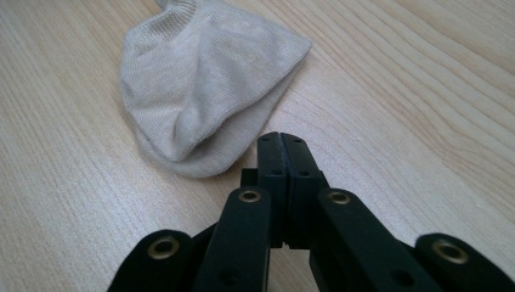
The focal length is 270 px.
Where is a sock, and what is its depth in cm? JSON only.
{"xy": [201, 78], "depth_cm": 12.4}
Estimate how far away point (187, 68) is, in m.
0.128
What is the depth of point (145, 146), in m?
0.118
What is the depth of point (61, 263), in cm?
10.1
